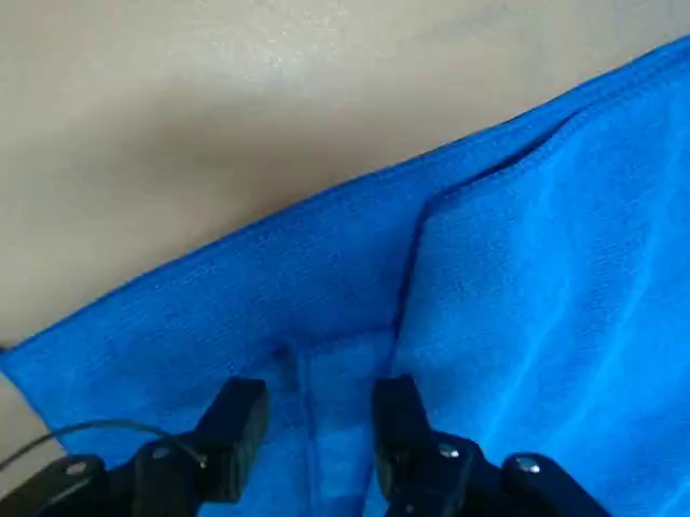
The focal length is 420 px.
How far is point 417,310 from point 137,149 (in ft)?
0.384

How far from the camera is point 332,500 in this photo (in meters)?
0.198

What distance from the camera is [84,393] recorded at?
0.164 meters

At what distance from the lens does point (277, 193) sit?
154mm

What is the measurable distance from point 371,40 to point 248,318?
0.111 meters

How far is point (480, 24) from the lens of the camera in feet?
0.481

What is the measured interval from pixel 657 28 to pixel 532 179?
7.9 centimetres

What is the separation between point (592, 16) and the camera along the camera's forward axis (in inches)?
6.00

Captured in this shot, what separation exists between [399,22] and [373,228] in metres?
0.073

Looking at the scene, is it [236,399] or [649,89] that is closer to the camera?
[236,399]

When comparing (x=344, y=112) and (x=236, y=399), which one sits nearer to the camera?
(x=236, y=399)

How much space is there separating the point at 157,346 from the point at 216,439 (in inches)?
2.80

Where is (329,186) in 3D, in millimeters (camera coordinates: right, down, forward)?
(-7, -29, 156)

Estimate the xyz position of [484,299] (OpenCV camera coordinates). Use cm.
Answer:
(5.2, 1.4, 15.8)

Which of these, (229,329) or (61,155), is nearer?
(61,155)

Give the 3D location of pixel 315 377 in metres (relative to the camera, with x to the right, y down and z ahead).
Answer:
(-0.014, 0.049, 0.177)

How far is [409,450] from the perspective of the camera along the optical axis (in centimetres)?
10.5

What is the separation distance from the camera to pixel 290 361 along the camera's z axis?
0.173 meters

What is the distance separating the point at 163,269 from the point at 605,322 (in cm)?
18.8

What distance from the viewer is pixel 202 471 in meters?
0.101

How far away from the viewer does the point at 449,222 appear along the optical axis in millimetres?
150
